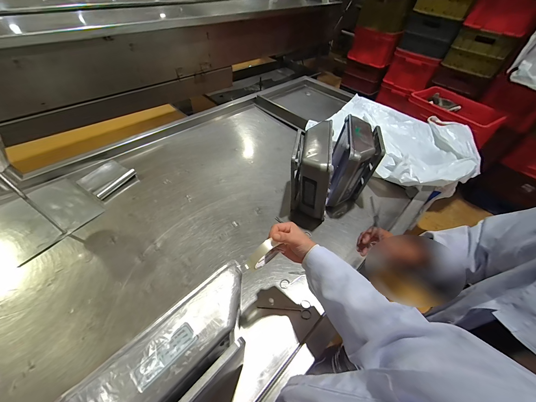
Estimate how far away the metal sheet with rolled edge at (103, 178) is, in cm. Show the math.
Edges: (96, 197), (134, 169)
Real size: about 17.3 cm
Size in the image = sqrt((134 - 96)^2 + (197 - 169)^2) = 47 px
Focal length: about 230 px
Distance = focal length * real size / size in the image = 230 * 17.3 / 47 = 84.7 cm
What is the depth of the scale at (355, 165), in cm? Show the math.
Edges: (369, 123), (332, 216)
Real size: about 36.3 cm
Size in the image = sqrt((369 - 332)^2 + (216 - 123)^2) = 100 px
Distance = focal length * real size / size in the image = 230 * 36.3 / 100 = 83.5 cm
